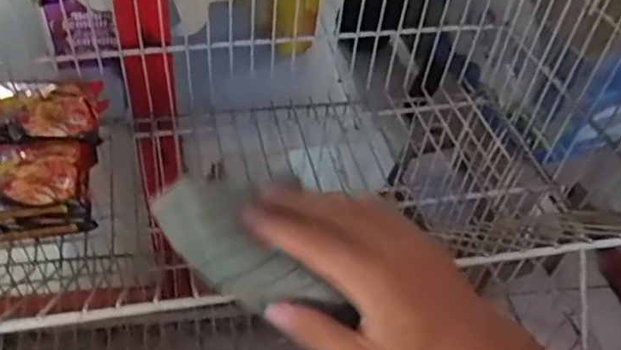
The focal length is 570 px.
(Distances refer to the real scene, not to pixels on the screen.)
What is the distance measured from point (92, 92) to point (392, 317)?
1.624 ft

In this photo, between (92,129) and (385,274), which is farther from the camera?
(92,129)

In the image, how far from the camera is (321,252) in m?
0.324

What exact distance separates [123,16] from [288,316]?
451mm

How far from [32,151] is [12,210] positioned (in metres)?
0.078

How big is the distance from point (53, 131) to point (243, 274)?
37.8 centimetres

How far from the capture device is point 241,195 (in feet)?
1.194

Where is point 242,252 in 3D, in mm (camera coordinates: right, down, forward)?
(-39, 44, 322)

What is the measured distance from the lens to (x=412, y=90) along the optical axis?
0.809 metres

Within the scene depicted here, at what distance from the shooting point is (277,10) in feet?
2.216

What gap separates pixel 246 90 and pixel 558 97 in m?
0.371

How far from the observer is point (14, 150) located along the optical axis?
1.906ft

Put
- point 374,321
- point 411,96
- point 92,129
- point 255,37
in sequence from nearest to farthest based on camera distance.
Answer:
point 374,321 < point 92,129 < point 255,37 < point 411,96

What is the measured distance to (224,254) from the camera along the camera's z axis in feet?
1.039

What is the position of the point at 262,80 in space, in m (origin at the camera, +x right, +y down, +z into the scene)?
(-0.064, -0.123, 0.750)

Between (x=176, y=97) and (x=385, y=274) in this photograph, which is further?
(x=176, y=97)

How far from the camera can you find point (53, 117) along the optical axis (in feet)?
2.005

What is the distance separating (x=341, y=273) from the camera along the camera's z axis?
12.64 inches

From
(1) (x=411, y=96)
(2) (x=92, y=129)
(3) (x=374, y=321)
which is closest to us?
(3) (x=374, y=321)

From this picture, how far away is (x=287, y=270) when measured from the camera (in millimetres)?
333

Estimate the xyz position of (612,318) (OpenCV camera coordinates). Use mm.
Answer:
(692, 336, 1402)

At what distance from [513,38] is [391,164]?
26.3cm

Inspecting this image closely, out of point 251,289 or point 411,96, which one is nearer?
point 251,289
